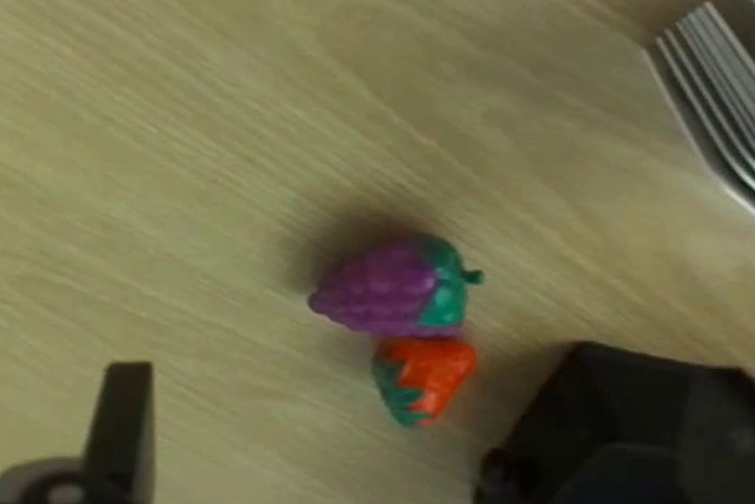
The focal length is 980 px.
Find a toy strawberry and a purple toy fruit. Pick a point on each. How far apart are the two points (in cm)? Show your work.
Toy strawberry: at (424, 368), depth ≈ 47.5 cm
Purple toy fruit: at (394, 294), depth ≈ 43.7 cm
Difference across the image ≈ 4.1 cm
Depth difference = 47.5 - 43.7 = 3.8 cm
Straight-line distance = √(difference across the image² + depth difference²) = √(4.1² + 3.8²) = 5.6 cm
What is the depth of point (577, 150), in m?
0.428
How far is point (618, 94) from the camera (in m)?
0.410
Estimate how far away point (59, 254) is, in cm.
48.9
